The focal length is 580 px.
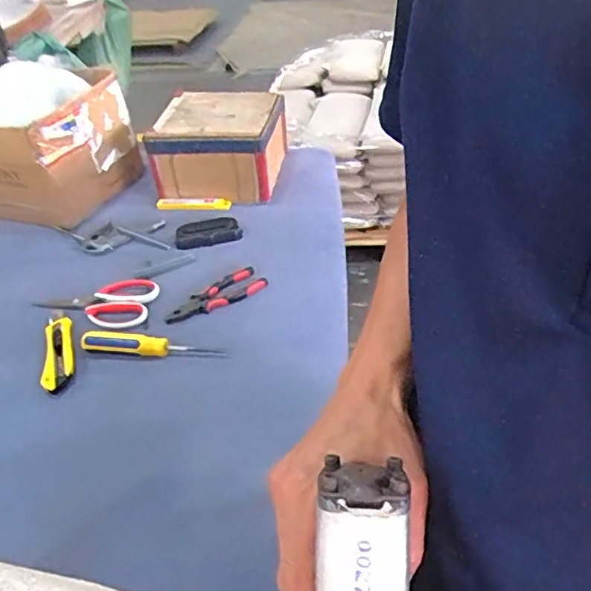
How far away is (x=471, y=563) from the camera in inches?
11.68

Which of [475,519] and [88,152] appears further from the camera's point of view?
[88,152]

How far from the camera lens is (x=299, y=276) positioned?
2.934 ft

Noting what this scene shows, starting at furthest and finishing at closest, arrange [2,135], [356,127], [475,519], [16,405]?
1. [356,127]
2. [2,135]
3. [16,405]
4. [475,519]

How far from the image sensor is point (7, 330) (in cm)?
85.7

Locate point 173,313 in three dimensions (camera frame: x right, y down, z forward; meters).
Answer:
(-0.175, 0.026, 0.824)

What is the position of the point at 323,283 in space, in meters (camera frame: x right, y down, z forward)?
(0.043, -0.018, 0.887)

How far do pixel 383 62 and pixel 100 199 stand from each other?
1.58 m

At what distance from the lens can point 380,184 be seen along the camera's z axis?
202.0cm

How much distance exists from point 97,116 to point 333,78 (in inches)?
57.88

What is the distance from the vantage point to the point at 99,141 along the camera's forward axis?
3.348 feet

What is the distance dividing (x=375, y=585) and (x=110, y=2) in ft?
8.98

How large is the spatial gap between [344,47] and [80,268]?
6.002ft

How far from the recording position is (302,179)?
1.12m

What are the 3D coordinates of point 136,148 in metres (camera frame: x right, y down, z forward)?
(-0.305, -0.282, 1.111)

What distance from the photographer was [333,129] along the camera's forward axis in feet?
6.66

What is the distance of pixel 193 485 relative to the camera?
0.63 metres

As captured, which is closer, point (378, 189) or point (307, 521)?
point (307, 521)

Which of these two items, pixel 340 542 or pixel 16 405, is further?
pixel 16 405

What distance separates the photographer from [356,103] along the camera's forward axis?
2.16 m

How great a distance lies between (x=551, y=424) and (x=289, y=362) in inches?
21.41

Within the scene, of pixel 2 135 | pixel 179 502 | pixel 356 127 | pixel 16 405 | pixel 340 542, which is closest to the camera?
pixel 340 542

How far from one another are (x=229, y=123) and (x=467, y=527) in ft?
2.92
